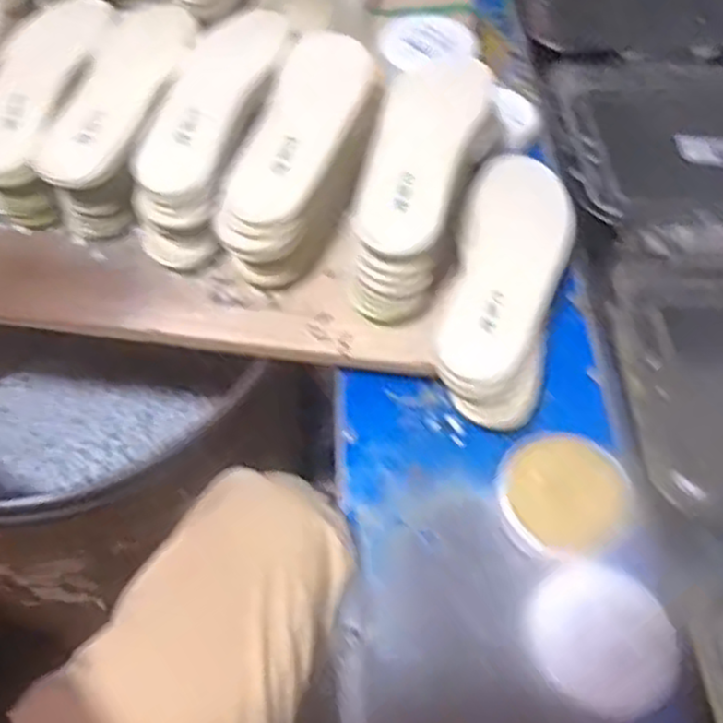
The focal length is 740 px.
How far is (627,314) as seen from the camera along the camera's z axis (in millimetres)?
675

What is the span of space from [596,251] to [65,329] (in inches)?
20.06

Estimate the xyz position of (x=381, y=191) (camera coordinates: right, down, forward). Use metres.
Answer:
(0.016, -0.142, 0.607)

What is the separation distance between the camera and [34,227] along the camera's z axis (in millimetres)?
693

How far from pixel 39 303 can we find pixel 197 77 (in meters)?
0.254

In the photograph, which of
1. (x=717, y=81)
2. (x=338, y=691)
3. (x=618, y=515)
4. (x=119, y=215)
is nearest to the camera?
(x=338, y=691)

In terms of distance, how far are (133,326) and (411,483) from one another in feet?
0.937

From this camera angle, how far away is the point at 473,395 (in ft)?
1.965

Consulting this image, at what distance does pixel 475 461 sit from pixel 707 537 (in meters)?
0.186

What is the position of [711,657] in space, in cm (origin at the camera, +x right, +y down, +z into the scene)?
(24.1, 20.4, 53.6)

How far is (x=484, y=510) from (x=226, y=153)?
37.0cm

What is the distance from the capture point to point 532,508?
1.984 ft

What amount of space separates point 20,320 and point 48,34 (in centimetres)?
28.3

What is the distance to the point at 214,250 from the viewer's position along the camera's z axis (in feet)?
2.140

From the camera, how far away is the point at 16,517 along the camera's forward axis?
0.617 meters

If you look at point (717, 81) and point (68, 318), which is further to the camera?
point (717, 81)

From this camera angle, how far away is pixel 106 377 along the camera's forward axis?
1153mm

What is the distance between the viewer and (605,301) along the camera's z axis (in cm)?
70.4

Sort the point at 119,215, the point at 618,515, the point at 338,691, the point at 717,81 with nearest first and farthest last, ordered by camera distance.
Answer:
the point at 338,691 < the point at 618,515 < the point at 119,215 < the point at 717,81

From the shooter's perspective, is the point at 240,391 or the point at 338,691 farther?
the point at 240,391

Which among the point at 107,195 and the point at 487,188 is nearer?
the point at 107,195

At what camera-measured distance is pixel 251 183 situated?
0.612 m

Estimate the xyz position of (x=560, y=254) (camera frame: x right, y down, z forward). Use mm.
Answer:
(173, -95, 654)
